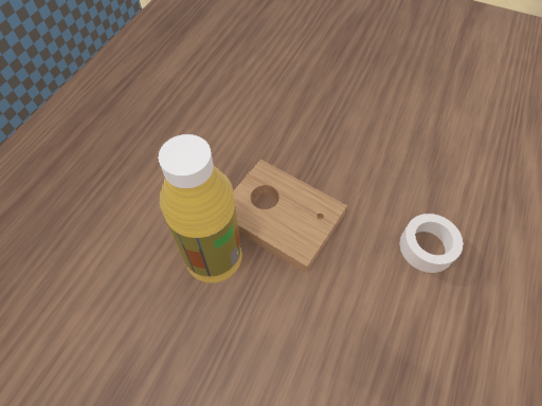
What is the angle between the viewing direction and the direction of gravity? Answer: 31°
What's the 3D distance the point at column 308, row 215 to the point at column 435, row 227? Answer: 113 millimeters
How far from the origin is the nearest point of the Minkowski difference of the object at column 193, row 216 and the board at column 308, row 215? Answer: 6 millimeters
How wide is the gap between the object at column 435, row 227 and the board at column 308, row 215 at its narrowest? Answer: 54 millimeters
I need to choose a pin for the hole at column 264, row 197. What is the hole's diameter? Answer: 26 millimeters
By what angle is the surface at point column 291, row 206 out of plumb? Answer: 90°
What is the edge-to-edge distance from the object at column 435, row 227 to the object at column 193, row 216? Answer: 141 millimeters
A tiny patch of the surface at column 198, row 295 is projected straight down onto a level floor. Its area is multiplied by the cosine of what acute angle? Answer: 0°
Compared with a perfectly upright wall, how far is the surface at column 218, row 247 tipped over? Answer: 0°
